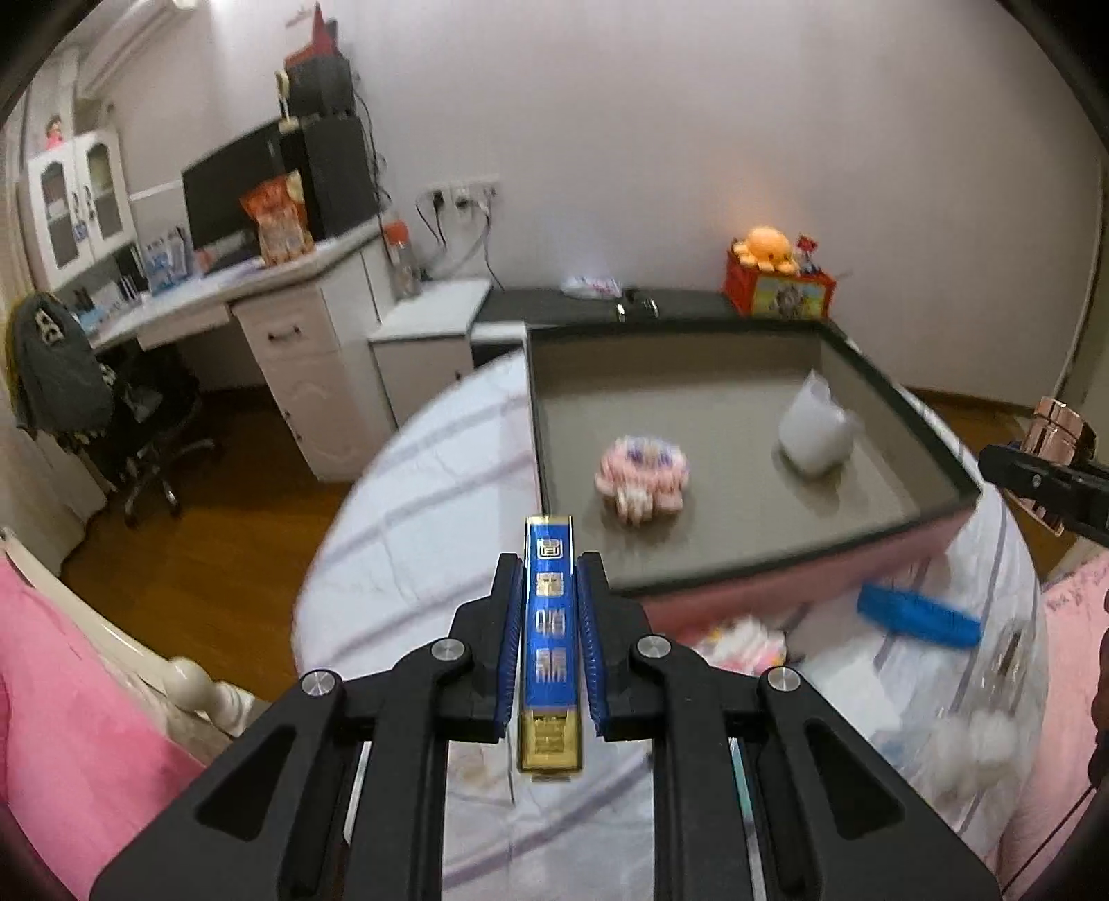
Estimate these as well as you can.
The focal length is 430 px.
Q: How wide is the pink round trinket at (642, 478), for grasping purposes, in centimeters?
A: ~5.0 cm
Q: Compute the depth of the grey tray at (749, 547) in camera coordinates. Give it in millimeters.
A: ~223 mm
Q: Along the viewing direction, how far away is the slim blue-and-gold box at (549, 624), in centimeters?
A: ~9.8 cm
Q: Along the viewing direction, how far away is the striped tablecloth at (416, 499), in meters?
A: ~0.269 m
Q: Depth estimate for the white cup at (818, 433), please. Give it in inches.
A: ~9.2 in
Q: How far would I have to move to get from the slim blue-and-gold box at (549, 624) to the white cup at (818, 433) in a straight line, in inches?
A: ~9.0 in
